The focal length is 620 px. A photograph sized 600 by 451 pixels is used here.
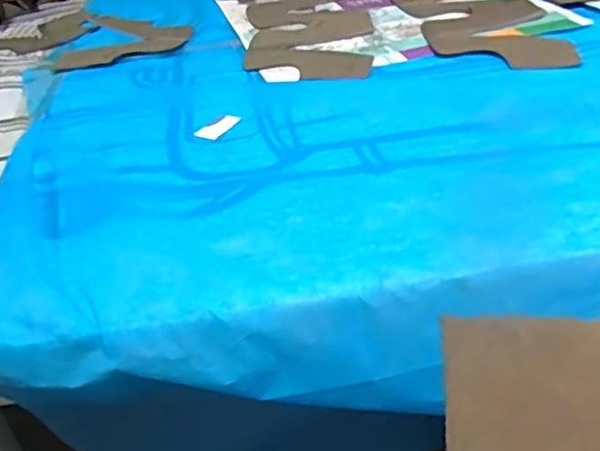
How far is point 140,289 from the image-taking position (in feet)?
1.229

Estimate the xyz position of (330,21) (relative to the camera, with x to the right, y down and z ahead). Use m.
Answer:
(0.041, -0.274, 0.834)

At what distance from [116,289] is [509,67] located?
0.488 metres

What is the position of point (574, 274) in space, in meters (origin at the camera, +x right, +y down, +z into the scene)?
(0.167, 0.030, 0.377)

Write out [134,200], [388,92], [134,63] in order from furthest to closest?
[134,63] > [388,92] > [134,200]

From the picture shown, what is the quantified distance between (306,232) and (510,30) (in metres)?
0.467

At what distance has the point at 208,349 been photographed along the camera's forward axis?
1.175ft

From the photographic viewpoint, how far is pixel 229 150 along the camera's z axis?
1.786ft

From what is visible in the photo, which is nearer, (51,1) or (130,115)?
(130,115)

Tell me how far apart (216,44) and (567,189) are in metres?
0.515

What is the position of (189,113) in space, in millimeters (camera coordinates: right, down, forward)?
(-111, -112, 621)

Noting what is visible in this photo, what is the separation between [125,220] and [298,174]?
139 millimetres

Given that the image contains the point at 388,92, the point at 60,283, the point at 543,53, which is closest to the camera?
the point at 60,283

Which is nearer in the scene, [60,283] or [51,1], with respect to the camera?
[60,283]

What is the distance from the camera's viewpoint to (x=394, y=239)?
1.332 feet

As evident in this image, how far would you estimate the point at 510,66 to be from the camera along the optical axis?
26.27 inches

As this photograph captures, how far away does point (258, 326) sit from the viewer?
1.170ft

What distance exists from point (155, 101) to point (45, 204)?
0.715 ft

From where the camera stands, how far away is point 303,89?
2.096 feet

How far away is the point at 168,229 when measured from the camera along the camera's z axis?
1.420ft

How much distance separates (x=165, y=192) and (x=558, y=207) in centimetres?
29.0

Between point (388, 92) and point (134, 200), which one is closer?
point (134, 200)

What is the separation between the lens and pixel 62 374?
1.163ft
